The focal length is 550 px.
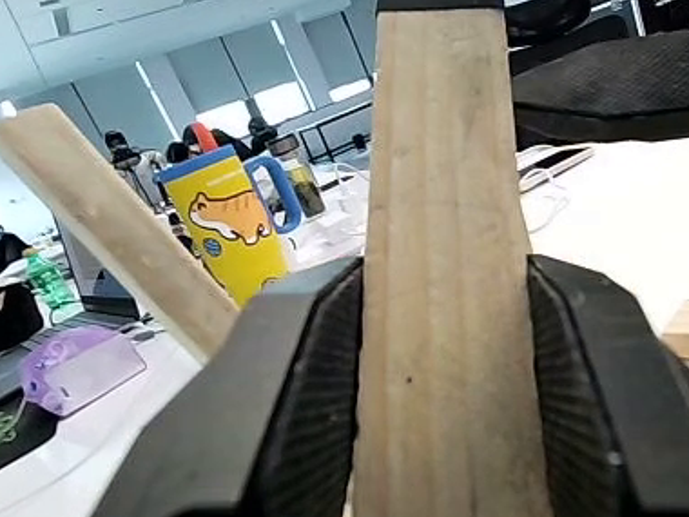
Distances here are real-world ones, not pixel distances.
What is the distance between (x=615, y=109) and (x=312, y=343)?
99 mm

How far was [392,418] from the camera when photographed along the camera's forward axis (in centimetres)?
8.2

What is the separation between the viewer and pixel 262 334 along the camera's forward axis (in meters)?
0.073

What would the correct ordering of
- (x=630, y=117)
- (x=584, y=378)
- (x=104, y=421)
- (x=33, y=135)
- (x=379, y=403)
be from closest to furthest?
(x=584, y=378), (x=379, y=403), (x=630, y=117), (x=33, y=135), (x=104, y=421)

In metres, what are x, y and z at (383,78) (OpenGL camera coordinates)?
(0.008, 0.035, -0.105)

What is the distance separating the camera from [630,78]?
12.8cm

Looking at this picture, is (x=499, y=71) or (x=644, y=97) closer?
(x=499, y=71)

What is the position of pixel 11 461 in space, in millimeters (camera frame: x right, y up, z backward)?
(-326, -201, -624)

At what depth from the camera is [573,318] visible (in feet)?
0.220

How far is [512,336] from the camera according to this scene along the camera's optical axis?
8.2cm

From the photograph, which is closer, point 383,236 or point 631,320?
point 631,320

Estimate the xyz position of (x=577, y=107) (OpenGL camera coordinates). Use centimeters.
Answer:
(5.7, 3.7, -12.5)

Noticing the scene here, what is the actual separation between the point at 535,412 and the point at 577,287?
1.9 cm

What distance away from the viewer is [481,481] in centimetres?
7.6

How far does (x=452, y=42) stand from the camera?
0.340 feet

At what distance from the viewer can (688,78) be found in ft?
0.414

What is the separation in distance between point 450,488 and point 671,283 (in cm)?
35.3

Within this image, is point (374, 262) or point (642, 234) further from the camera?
point (642, 234)

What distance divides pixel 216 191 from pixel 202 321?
0.450m

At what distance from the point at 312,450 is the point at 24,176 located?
14.7 centimetres

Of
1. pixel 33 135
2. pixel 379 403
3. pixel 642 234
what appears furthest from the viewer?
pixel 642 234

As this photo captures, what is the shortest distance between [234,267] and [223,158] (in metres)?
0.120

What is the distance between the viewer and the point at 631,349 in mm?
60
